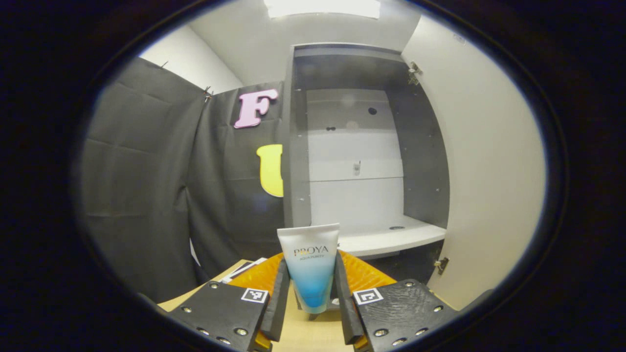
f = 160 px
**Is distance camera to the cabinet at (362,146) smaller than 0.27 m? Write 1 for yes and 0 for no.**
0

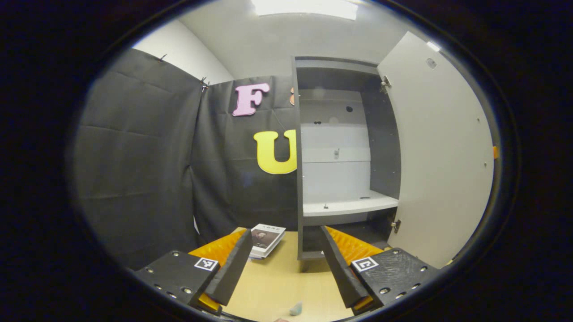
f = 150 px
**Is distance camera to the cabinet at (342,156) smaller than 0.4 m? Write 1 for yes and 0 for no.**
0

